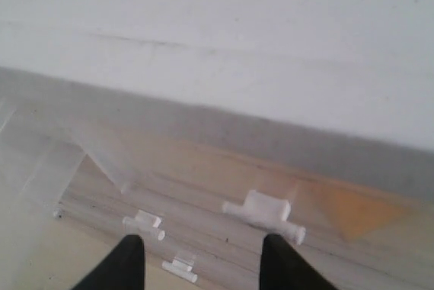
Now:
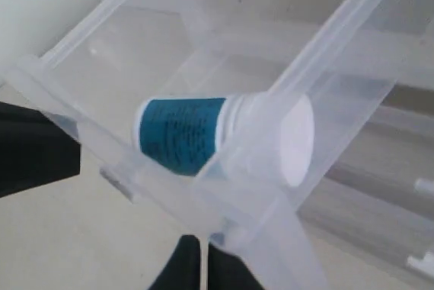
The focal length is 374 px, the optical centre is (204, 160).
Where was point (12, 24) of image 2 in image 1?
out of view
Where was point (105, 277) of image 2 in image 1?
out of view
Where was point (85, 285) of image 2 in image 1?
out of view
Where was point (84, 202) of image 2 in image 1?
out of view
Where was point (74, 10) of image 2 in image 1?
out of view
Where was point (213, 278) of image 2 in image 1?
on the gripper
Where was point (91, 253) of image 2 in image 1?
out of view
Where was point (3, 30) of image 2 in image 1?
out of view
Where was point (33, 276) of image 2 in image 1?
out of view
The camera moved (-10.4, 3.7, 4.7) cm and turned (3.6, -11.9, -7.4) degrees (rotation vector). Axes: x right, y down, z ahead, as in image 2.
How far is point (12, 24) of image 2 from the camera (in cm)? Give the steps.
Same point in image 1: out of view, so can't triangulate
Depth by eye ≈ 71.9 cm
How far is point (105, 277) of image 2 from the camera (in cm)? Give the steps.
Same point in image 1: out of view, so can't triangulate
Depth by eye ≈ 35.3 cm
